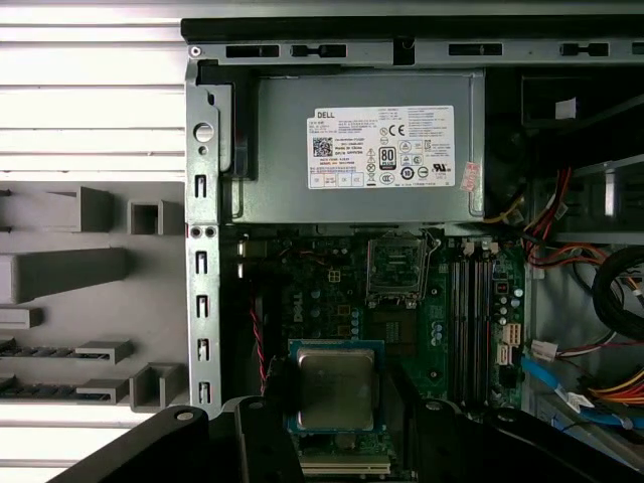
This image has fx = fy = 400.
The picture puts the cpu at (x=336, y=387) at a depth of 16 cm.
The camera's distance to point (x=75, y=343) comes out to 37 cm.
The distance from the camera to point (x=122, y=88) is 37 cm.
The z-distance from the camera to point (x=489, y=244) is 34 cm.
